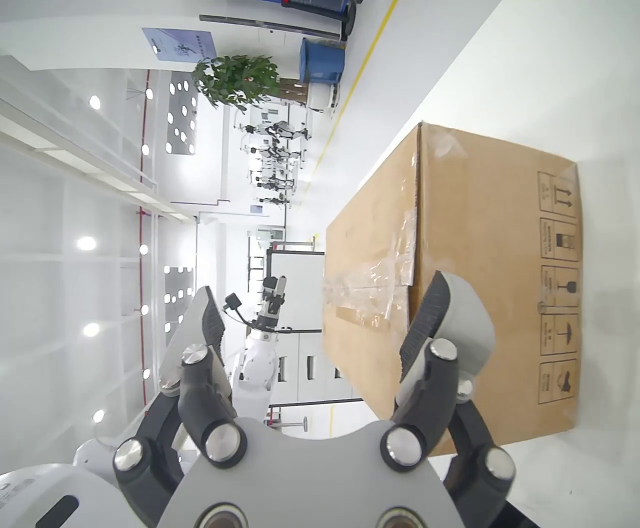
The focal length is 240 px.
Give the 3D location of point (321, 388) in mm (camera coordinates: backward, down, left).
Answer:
(-1080, 532, -30)

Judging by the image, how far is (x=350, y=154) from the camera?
8.835 feet

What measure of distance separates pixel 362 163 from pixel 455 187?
2.406m

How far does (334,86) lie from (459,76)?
3.692 metres

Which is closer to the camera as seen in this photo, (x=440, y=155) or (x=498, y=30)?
(x=440, y=155)

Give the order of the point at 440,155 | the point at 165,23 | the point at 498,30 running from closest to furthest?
the point at 440,155
the point at 498,30
the point at 165,23

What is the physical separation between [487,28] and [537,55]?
0.112 metres

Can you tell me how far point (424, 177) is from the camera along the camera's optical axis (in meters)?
0.170

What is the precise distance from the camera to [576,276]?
19.0 centimetres

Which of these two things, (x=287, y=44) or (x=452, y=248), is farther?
(x=287, y=44)

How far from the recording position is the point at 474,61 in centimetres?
31.0

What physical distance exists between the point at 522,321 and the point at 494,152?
0.433ft

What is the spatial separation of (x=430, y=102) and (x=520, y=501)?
1.886 feet

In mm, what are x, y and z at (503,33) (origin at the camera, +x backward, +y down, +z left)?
(-260, -288, -230)

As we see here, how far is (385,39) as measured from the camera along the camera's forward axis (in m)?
1.916

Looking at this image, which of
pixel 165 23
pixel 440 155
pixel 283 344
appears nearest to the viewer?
pixel 440 155

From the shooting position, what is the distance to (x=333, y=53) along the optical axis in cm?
297.5

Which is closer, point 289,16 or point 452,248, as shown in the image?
point 452,248

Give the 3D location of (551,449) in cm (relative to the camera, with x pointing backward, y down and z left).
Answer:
(-21.8, 17.4, -23.1)

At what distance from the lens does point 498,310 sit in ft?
0.583

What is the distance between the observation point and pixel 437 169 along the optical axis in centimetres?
17.0

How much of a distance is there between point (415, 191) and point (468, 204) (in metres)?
0.041

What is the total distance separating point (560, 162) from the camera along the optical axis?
191 millimetres
